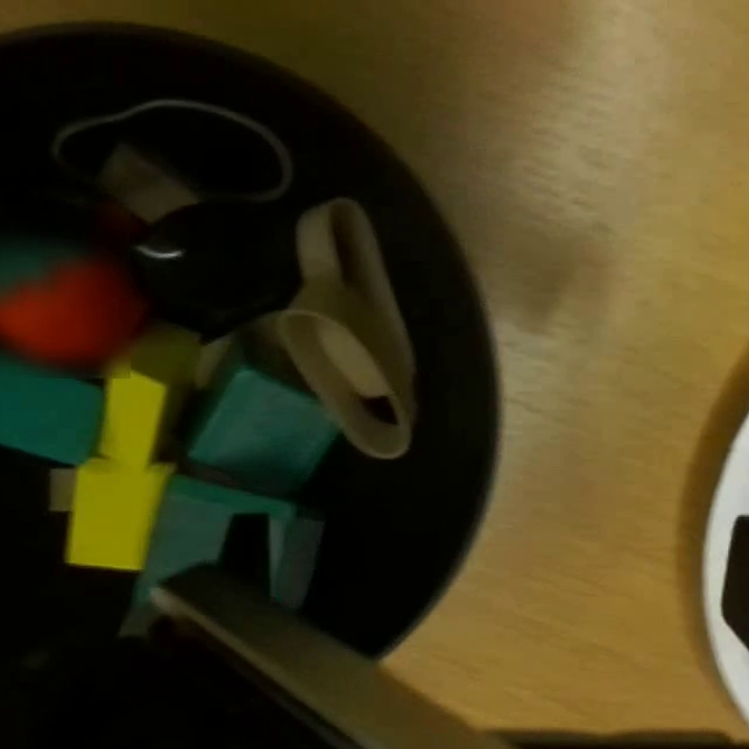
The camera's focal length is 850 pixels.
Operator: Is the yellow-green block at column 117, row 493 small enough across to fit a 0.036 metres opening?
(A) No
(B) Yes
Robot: (B)
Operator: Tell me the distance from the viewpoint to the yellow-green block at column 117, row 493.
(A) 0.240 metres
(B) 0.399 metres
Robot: (A)
